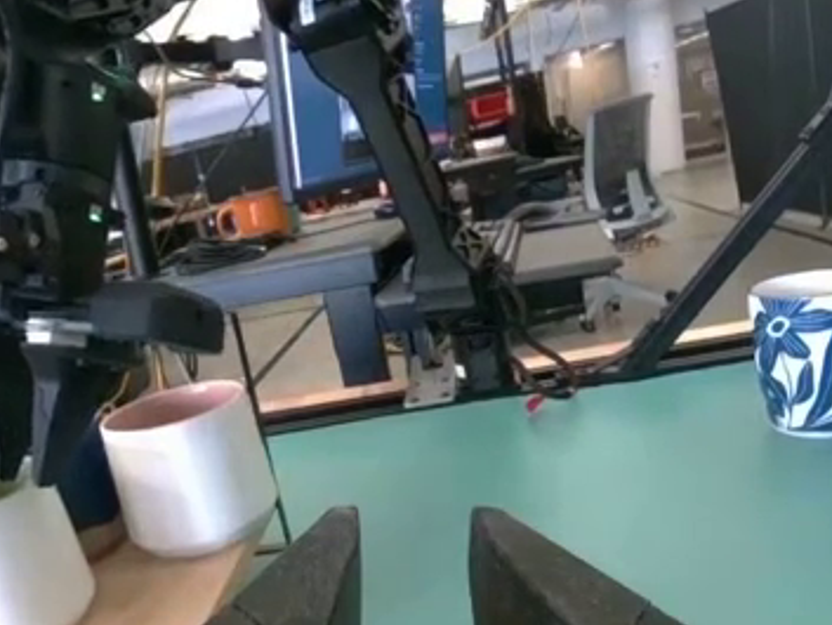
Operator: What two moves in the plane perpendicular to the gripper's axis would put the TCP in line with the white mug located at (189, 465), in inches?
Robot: left 4.1, down 5.2
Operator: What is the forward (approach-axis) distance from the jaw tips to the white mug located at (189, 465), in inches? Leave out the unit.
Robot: 12.6
